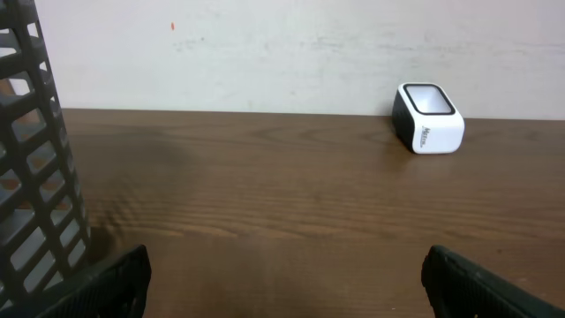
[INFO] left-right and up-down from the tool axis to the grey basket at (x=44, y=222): left 0.157 m / down 0.047 m
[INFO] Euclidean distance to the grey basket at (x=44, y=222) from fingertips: 0.181 m
